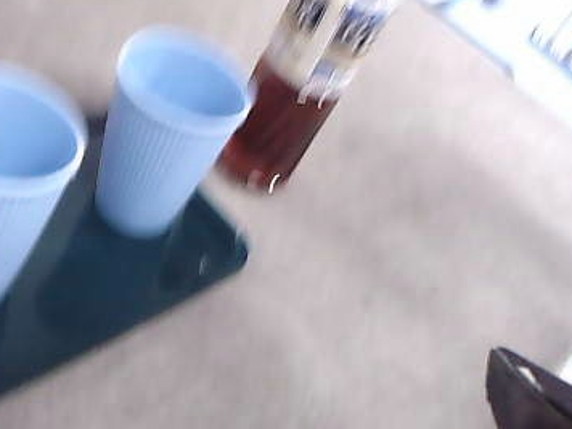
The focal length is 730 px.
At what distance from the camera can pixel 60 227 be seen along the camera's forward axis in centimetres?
45.6

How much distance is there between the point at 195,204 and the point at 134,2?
26.9 cm

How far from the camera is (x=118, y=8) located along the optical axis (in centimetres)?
66.7

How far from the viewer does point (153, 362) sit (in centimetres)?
42.2

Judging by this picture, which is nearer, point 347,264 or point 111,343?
point 111,343

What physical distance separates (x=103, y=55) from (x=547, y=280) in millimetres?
434

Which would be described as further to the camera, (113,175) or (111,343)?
(113,175)

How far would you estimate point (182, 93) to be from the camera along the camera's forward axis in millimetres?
468

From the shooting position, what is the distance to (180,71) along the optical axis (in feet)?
1.51

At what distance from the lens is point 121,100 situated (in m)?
0.41

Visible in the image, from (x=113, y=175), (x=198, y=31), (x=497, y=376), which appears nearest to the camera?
(x=497, y=376)

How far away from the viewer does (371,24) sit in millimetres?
480

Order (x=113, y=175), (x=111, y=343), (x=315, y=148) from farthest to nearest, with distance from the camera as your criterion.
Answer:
(x=315, y=148) → (x=113, y=175) → (x=111, y=343)

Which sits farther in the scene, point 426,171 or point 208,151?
point 426,171

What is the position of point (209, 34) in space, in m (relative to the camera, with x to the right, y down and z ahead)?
(-0.074, -0.176, 0.706)

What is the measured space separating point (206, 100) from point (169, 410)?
194mm

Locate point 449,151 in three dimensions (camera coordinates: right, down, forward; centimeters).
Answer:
(16.4, -6.4, 75.4)

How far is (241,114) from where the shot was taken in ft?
1.39

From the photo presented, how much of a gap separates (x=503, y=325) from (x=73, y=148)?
388 millimetres

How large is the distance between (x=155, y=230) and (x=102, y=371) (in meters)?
0.11

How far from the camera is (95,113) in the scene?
0.55 m

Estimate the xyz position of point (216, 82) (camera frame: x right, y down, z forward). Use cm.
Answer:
(-4.4, -8.4, 46.0)

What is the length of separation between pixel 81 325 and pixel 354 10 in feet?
0.85
